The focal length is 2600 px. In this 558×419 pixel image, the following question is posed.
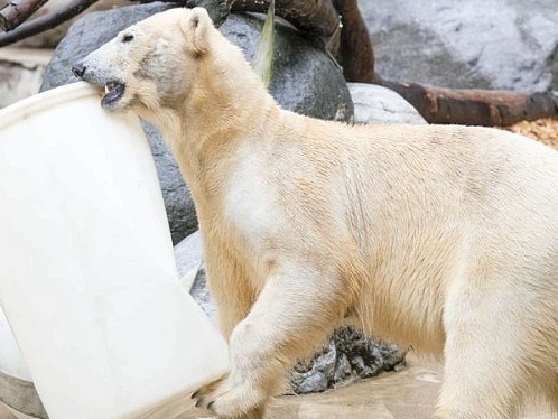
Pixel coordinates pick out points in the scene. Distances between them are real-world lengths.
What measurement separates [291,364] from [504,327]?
2.25 feet

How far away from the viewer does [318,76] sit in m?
10.3

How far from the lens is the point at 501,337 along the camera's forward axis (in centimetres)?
635

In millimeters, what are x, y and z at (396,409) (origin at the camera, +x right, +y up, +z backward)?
(362, -619, -8079)

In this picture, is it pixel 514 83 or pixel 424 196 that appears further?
pixel 514 83

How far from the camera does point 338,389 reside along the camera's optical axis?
339 inches

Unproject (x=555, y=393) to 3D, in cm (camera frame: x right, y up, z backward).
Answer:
(73, -49, -691)

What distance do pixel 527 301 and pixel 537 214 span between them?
0.84 ft

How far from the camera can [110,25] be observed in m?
10.6

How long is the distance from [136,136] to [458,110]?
21.4ft

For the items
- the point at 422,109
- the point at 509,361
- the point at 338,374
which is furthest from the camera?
the point at 422,109

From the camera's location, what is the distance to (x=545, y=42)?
602 inches

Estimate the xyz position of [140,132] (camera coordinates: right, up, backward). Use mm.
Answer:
(-368, 204, -6927)

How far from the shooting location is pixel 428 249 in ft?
22.2

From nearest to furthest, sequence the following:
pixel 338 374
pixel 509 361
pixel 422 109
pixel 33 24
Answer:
pixel 509 361, pixel 338 374, pixel 33 24, pixel 422 109

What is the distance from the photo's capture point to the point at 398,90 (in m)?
12.7

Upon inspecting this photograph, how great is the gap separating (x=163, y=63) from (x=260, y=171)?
1.28 ft

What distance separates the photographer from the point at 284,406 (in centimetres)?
814

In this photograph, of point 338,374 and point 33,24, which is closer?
point 338,374

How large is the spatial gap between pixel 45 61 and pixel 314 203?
382 inches

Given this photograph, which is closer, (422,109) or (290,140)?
(290,140)

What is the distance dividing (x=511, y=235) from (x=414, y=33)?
366 inches

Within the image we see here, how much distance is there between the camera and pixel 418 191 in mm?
6892
